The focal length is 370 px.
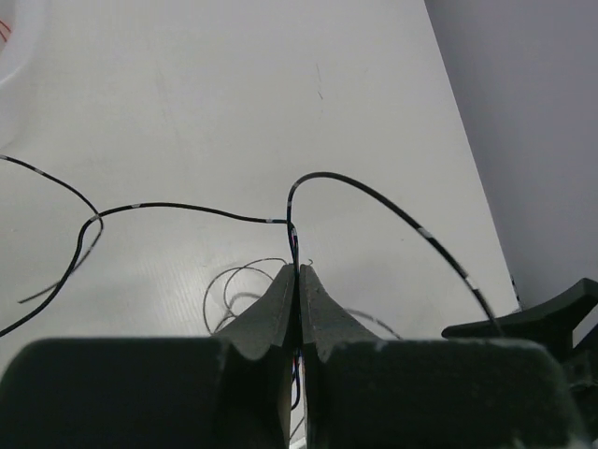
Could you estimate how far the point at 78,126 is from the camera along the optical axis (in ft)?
1.255

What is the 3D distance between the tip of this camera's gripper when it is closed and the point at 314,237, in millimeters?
336

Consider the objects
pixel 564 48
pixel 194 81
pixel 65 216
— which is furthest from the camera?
pixel 564 48

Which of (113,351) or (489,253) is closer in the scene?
(113,351)

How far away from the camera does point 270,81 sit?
49.7cm

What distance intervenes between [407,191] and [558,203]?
0.279m

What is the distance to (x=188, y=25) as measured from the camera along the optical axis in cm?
45.6

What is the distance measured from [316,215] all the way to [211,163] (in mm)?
151

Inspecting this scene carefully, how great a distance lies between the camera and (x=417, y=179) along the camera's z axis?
23.16 inches

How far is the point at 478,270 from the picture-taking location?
616 millimetres

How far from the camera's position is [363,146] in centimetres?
55.1

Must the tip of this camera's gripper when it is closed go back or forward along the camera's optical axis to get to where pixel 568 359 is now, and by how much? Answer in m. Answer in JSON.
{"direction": "forward", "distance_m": 0.111}

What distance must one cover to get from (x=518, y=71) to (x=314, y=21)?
1.217ft

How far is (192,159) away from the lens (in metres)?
0.430

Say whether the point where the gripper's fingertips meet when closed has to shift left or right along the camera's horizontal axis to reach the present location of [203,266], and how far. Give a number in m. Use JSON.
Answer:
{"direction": "left", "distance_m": 0.096}

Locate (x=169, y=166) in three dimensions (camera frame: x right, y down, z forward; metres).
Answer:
(-0.136, -0.074, 0.417)

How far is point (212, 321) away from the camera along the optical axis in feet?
1.336

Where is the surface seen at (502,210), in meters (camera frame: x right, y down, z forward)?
(0.413, -0.042, 0.699)

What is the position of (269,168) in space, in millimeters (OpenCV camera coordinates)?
(-27, -82, 472)

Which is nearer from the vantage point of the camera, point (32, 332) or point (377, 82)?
point (32, 332)

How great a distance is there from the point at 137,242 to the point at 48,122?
0.148 meters

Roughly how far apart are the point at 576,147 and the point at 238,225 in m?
0.555

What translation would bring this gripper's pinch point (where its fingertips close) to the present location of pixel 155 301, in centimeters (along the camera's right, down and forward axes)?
(-13.9, 5.5, 23.7)

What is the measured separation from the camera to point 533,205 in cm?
64.9

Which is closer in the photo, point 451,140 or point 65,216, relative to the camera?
point 65,216

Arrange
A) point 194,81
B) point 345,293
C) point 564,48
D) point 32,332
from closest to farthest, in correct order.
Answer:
point 32,332, point 194,81, point 345,293, point 564,48
